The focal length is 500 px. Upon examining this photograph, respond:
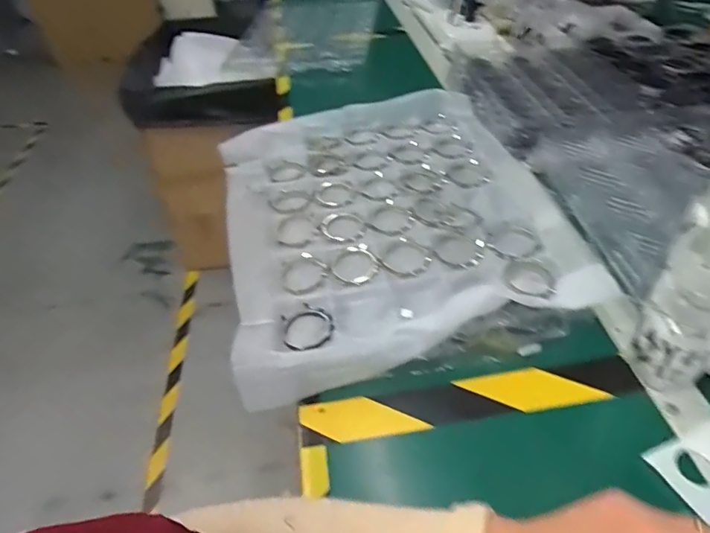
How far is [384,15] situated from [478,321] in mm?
1066

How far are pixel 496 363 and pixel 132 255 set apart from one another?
179.8 cm

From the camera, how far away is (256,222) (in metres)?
0.575

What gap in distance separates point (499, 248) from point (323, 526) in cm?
34.7

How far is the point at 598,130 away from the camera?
0.668 metres

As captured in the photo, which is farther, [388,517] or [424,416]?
[424,416]

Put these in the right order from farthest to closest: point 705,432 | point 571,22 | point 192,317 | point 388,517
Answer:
1. point 192,317
2. point 571,22
3. point 705,432
4. point 388,517

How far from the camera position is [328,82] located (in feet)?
3.654

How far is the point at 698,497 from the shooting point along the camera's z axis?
1.180 feet

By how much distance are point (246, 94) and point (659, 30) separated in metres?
1.025

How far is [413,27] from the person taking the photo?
1185 mm

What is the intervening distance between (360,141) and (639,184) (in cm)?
37.1

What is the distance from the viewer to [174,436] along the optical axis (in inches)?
49.21

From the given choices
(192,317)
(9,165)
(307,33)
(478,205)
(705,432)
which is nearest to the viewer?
(705,432)

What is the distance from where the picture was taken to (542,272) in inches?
19.49

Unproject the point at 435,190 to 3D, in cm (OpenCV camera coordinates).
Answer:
(10.0, -9.5, 62.2)

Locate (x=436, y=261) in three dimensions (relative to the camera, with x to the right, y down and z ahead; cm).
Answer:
(8.6, -0.5, 52.7)

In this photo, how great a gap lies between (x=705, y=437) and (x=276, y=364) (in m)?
0.350

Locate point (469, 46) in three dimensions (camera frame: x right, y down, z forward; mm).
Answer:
(217, -418, 945)

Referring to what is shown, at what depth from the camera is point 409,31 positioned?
1.178 metres

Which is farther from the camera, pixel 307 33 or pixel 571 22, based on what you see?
pixel 307 33

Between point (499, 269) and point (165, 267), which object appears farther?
point (165, 267)

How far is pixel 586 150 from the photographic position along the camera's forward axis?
63.5 cm
